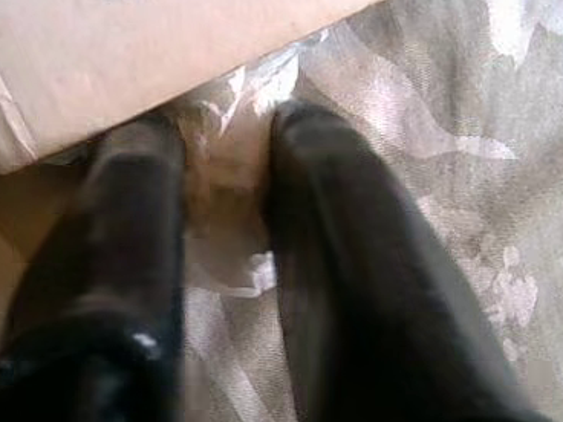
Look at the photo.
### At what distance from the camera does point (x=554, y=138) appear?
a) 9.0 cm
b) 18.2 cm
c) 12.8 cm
c)

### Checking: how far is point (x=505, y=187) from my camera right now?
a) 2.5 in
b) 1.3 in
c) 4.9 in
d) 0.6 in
c)

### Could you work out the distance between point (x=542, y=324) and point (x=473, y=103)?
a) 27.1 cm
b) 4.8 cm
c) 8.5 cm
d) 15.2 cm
b)

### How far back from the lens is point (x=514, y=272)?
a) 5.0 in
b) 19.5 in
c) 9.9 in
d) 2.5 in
a)

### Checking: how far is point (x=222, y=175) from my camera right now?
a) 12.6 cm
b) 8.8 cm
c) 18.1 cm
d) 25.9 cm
b)

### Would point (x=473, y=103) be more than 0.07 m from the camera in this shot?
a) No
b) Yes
b)

